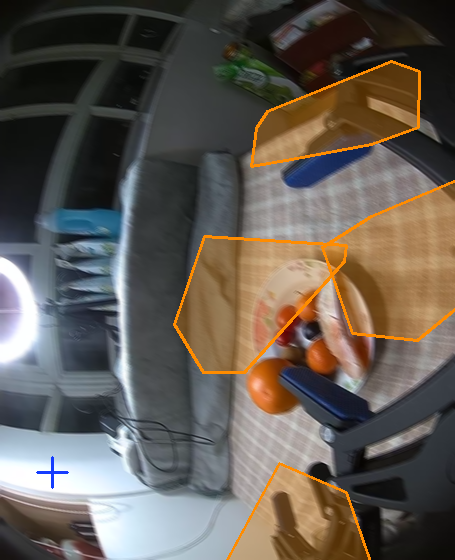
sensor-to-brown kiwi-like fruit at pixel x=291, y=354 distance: 0.246 metres.
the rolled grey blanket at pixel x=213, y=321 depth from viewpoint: 0.389 metres.
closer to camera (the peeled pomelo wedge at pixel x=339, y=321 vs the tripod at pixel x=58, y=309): The peeled pomelo wedge.
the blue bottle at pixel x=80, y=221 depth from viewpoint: 0.544 metres.
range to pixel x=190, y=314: 0.392 metres.
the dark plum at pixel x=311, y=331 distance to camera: 0.227 metres.
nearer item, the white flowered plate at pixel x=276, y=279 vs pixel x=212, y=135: The white flowered plate at pixel x=276, y=279.
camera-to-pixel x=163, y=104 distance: 0.350 metres.
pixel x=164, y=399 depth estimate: 0.379 metres.
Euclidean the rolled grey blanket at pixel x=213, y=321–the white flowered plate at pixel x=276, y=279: 0.166 metres.
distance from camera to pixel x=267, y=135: 0.503 metres.
